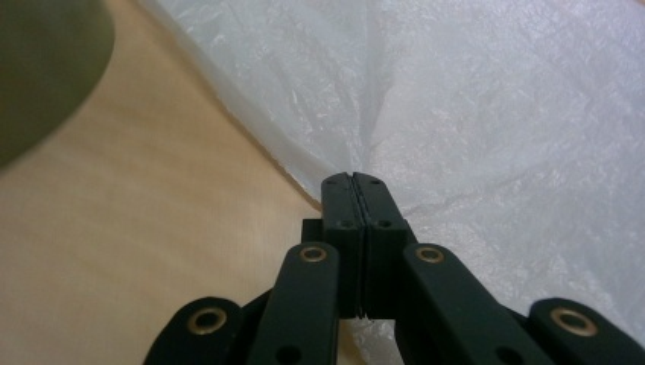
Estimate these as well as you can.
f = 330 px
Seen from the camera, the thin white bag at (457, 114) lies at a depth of 7 in.
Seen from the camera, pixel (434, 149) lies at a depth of 7 in.
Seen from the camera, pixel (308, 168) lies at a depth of 6 in.
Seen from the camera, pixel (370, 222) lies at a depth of 3 in.
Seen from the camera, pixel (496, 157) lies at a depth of 7 in.
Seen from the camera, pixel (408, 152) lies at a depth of 7 in.
